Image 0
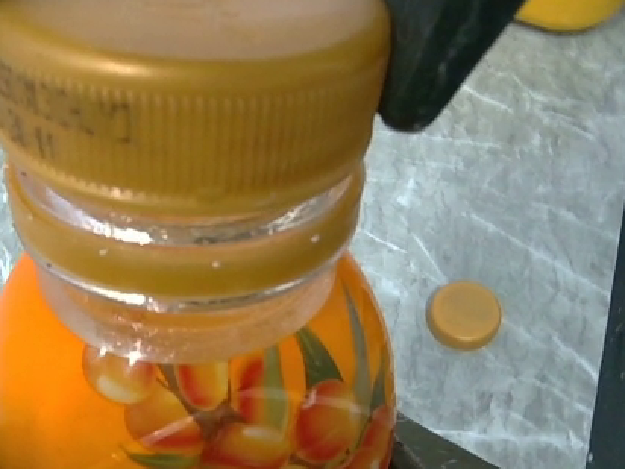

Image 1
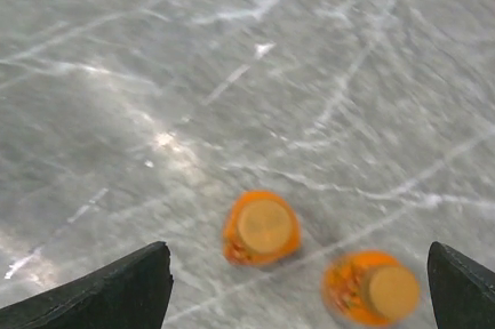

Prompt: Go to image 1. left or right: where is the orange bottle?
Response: right

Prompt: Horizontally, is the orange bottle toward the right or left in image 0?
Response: left

